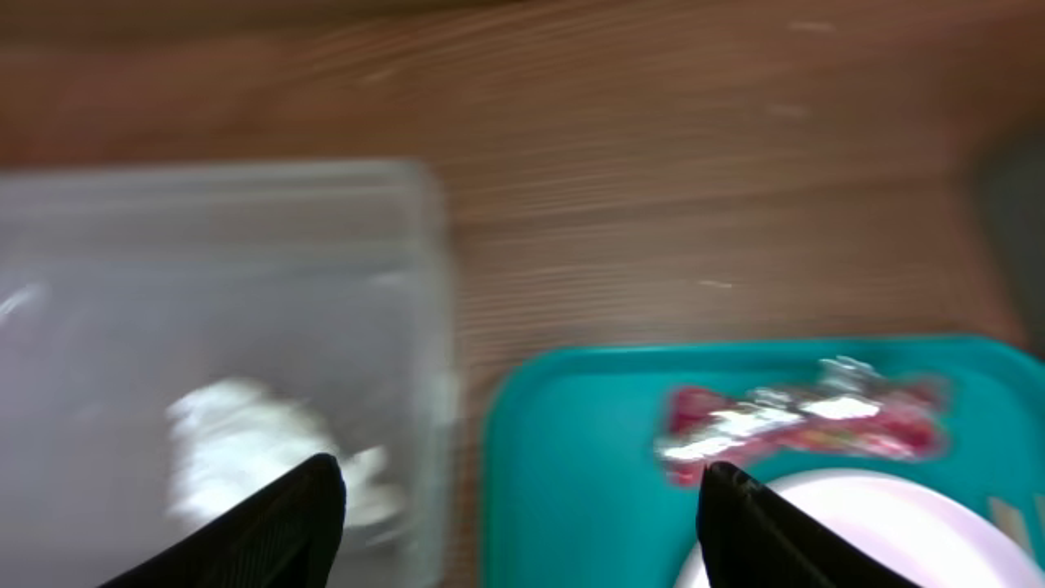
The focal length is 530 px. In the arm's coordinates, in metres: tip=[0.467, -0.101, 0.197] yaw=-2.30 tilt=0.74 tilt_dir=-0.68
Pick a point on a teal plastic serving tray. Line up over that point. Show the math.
Teal plastic serving tray: pixel (590, 521)
Where the gripper would land: (536, 462)
Gap right in the image ≈ 0.028 m
Gap up in the image ≈ -0.030 m
Image right, in the arm's axes = (cos(yaw), sin(yaw)) = (cos(-2.30), sin(-2.30)) = (-0.666, -0.746)
Image up, in the arm's axes = (-sin(yaw), cos(yaw)) = (0.746, -0.666)
Move = gap right × image right + gap up × image up = 0.028 × (-0.666, -0.746) + (-0.030) × (0.746, -0.666) = (-0.041, -0.001) m
New position = tip + move = (0.467, -0.101) + (-0.041, -0.001) = (0.426, -0.102) m
Length of the move = √((-0.041)² + (-0.001)²) = 0.041 m
Lined up already (within 0.02 m)? 0.041 ≥ 0.02, so no
